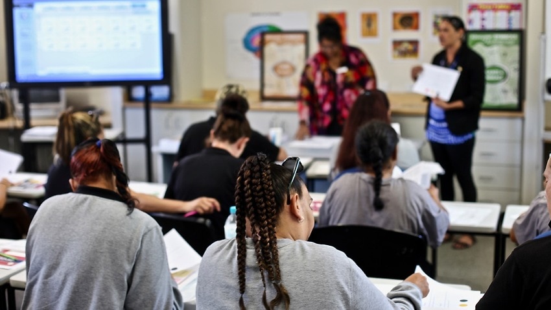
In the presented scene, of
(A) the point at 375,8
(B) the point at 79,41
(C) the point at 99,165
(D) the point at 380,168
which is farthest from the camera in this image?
(A) the point at 375,8

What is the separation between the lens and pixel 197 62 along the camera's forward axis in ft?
22.8

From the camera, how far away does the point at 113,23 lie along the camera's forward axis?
5.04 meters

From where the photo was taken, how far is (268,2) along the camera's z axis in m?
6.77

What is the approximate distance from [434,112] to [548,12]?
117cm

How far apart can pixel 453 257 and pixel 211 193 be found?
7.56 feet

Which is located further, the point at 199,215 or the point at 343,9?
the point at 343,9

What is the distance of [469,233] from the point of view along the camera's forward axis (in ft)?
10.5

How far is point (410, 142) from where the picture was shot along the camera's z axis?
3934 mm

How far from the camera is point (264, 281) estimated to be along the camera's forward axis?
1.50 metres

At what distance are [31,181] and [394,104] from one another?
343 centimetres

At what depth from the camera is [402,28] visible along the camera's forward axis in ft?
21.1

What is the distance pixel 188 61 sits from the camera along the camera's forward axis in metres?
6.78

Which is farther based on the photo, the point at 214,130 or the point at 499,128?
the point at 499,128

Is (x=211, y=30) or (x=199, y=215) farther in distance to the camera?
(x=211, y=30)

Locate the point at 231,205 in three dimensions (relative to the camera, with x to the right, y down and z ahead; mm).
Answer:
(-195, 221, 3043)

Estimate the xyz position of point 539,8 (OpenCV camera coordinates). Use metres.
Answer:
(2.06, -1.15, 5.41)

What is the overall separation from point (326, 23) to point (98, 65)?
67.4 inches

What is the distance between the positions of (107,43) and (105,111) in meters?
2.57

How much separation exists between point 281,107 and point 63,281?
4.32 m

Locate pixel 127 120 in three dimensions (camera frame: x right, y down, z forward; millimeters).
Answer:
(-1429, -328, 6688)

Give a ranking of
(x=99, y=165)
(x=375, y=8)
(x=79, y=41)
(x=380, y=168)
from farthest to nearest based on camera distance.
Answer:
(x=375, y=8)
(x=79, y=41)
(x=380, y=168)
(x=99, y=165)

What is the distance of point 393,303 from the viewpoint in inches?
65.3
